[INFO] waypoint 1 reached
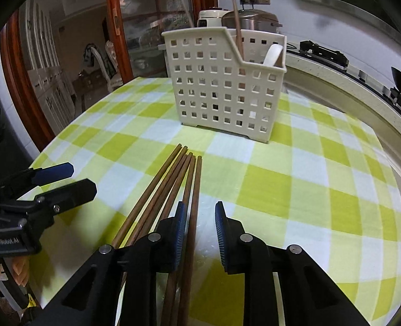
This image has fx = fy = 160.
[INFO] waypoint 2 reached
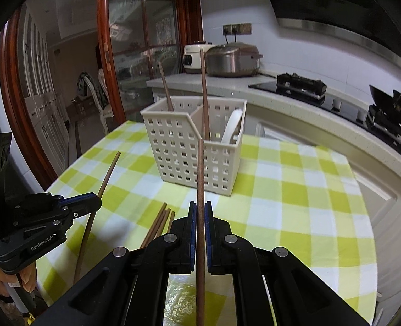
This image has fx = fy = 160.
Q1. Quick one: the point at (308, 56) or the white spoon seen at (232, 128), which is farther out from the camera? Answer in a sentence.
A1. The point at (308, 56) is the farther one.

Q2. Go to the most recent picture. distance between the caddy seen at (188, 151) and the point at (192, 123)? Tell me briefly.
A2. Best guess: 0.052 m.

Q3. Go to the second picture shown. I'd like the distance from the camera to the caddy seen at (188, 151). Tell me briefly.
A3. Looks like 0.245 m.

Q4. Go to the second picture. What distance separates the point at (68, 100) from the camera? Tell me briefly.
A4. Looks like 3.431 m.

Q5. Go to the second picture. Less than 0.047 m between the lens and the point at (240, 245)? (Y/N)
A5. N

